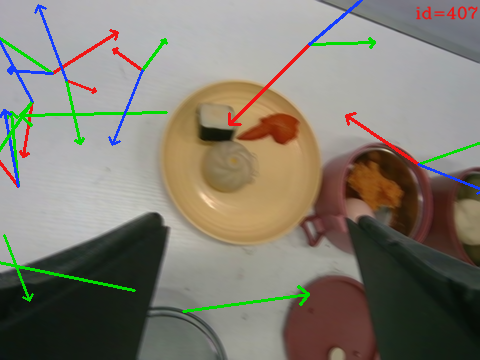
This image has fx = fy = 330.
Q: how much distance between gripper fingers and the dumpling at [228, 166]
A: It's 221mm.
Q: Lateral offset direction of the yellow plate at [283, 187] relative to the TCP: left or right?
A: For the yellow plate at [283, 187], it's right.
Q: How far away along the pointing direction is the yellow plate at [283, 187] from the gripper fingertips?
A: 182mm or so.
